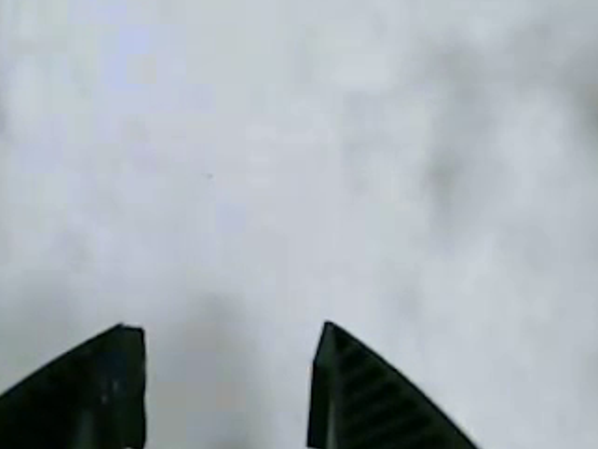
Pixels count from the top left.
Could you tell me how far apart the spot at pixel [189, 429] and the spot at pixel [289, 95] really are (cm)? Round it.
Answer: 7 cm
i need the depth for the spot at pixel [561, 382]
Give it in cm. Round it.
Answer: 15 cm
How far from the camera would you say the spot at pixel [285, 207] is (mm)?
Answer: 158 mm
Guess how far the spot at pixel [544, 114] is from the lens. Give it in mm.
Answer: 156 mm
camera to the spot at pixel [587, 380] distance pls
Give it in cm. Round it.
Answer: 14 cm
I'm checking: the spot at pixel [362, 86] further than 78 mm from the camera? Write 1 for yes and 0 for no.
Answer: 1
